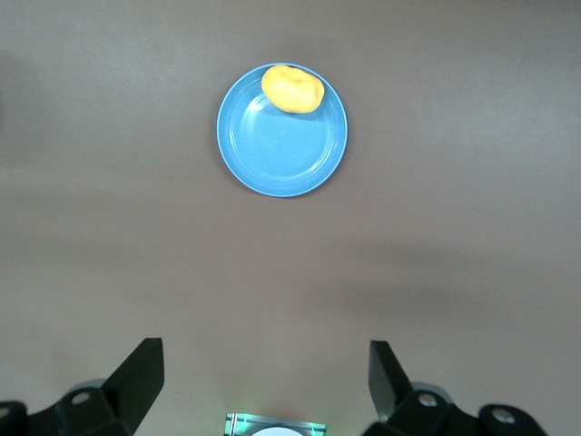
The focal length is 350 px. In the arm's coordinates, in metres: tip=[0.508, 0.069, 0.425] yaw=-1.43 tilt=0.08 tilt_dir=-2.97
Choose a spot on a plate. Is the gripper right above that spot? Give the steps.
Plate: at (281, 153)
Where the gripper would land: (282, 204)
Error right in the image: about 0.001 m
Error up in the image: about 0.083 m
Image right, in the arm's axes = (cos(yaw), sin(yaw)) = (cos(-1.43), sin(-1.43)) = (0.140, -0.990)
Image up, in the arm's axes = (-sin(yaw), cos(yaw)) = (0.990, 0.140)
Move = error right * image right + error up * image up = 0.001 * (0.140, -0.990) + 0.083 * (0.990, 0.140) = (0.082, 0.011) m
Target = tip + move = (0.508, 0.069) + (0.082, 0.011) = (0.590, 0.080) m
Length of the move = sqrt(0.082^2 + 0.011^2) = 0.083 m
Lined up (within 0.02 m)? 0.083 >= 0.02, so no
